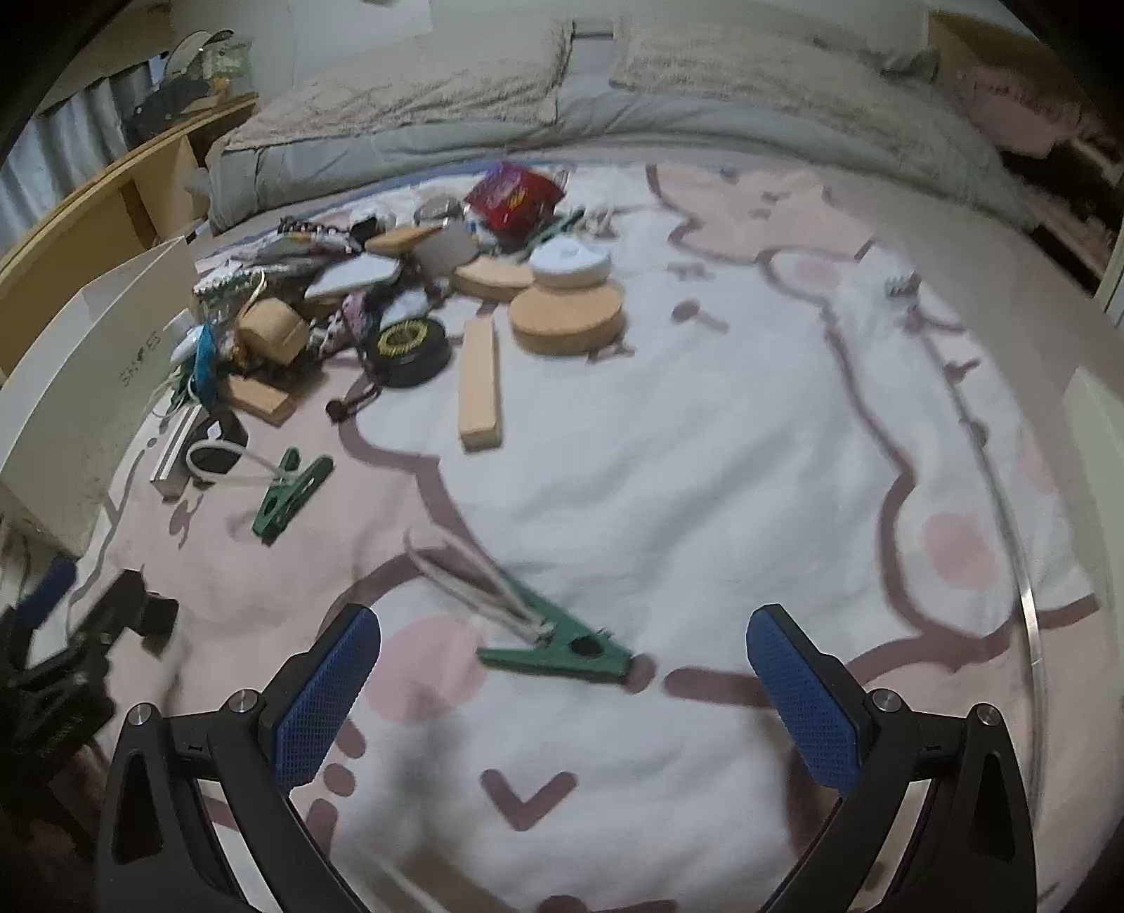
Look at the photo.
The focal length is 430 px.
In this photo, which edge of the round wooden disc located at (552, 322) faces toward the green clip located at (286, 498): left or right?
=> left
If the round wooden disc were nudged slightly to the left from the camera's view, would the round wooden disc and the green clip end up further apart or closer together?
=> closer together
